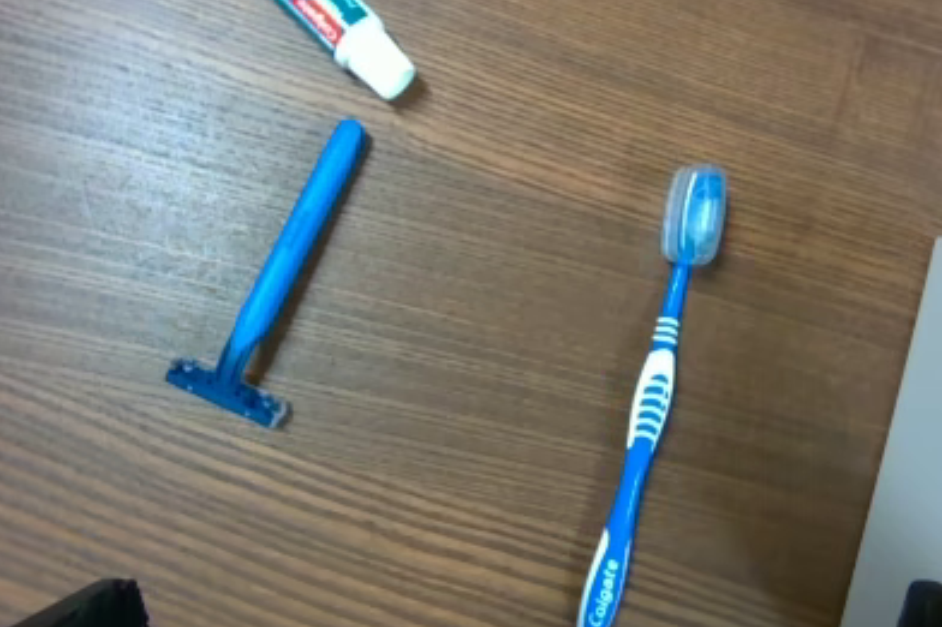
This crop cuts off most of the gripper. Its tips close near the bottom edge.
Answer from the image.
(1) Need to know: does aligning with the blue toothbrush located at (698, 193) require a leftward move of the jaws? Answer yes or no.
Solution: No.
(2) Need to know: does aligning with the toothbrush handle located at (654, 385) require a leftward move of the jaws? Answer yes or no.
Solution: No.
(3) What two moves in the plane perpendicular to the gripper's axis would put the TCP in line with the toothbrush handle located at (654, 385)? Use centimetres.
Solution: Move the gripper 4.8 cm to the right and 6.7 cm down.
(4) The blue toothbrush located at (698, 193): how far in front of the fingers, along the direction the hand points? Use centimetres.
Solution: 20.1 cm more.
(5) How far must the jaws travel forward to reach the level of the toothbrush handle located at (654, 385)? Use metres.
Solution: About 0.178 m along the axis.
